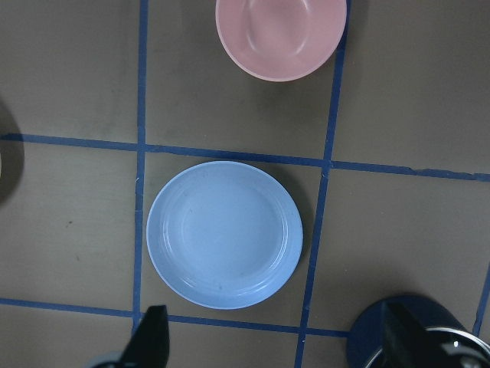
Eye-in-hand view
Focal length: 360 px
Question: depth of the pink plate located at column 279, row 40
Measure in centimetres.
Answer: 41.4

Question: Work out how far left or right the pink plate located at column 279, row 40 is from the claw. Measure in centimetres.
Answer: 2.4 to the right

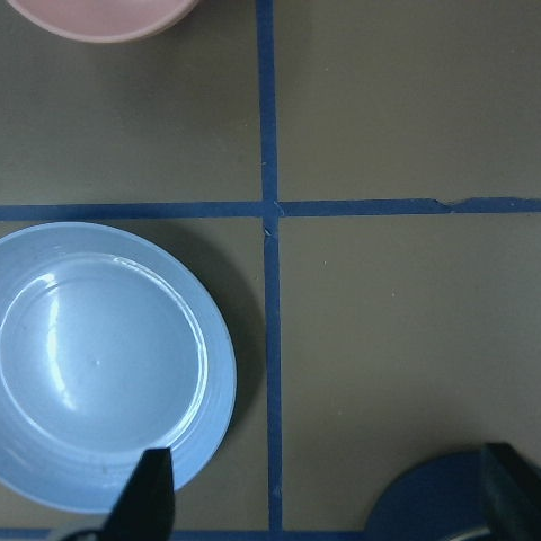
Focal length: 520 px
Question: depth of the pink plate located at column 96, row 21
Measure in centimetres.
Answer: 29.0

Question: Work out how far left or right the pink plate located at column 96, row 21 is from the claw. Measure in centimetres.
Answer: 11.8 to the left

